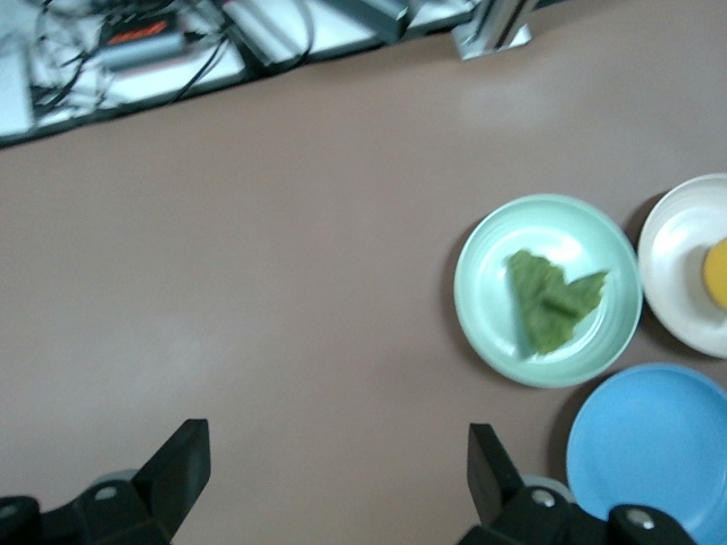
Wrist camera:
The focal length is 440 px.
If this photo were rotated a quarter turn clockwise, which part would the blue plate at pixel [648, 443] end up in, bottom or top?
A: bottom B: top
A
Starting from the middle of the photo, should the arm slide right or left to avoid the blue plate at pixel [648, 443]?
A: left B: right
A
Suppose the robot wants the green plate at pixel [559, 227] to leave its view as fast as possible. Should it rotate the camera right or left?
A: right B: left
B
